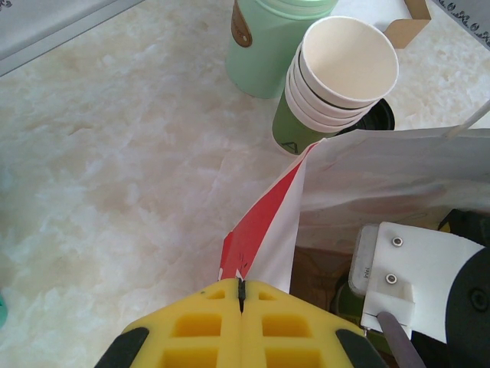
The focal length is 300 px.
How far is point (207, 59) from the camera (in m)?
0.418
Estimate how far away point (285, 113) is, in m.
0.320
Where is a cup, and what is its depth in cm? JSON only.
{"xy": [347, 57], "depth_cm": 29.4}
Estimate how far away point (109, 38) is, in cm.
40.3
